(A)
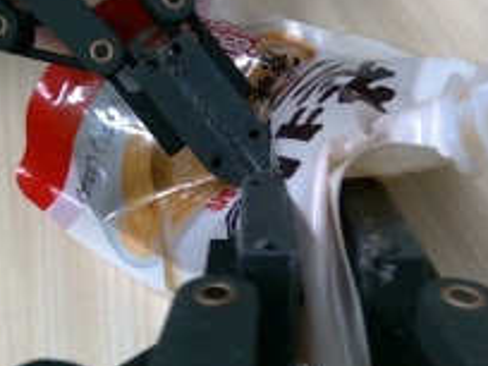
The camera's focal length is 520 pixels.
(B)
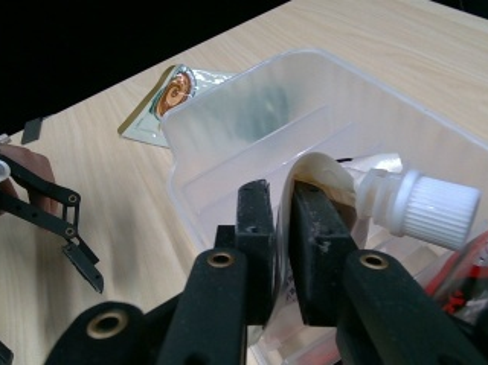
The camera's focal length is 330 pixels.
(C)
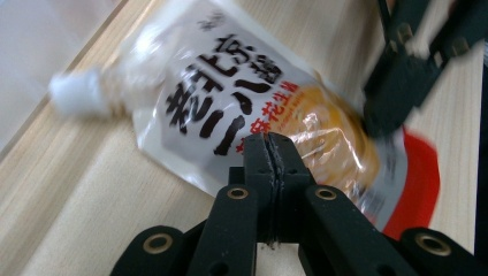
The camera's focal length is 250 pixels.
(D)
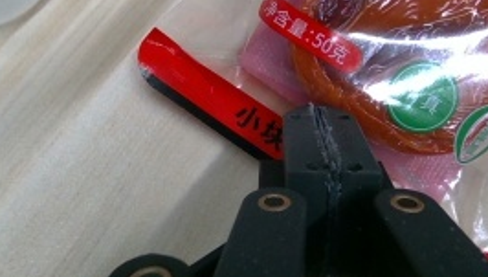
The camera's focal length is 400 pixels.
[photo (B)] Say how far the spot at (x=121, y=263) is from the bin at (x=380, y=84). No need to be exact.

9 inches

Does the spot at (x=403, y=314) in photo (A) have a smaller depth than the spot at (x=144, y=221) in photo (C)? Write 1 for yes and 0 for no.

1

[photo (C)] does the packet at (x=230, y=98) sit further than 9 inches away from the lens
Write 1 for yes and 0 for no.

0

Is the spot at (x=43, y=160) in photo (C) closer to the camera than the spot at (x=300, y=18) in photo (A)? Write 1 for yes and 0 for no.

1

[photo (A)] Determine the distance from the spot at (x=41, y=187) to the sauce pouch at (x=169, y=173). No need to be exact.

2 inches

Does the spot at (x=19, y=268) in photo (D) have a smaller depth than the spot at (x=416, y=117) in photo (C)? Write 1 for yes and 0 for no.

1

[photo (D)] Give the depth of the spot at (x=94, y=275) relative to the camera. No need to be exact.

4 inches

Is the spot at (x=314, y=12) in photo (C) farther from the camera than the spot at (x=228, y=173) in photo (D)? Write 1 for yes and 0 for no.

1

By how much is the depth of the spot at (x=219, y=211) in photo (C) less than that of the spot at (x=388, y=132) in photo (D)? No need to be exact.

1 inch

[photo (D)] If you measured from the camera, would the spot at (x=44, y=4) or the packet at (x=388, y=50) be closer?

The packet at (x=388, y=50)

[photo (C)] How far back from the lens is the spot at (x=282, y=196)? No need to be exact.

3 inches

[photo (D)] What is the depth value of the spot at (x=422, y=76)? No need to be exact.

3 inches

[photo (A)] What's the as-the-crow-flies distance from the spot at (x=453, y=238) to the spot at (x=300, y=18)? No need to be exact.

4 inches

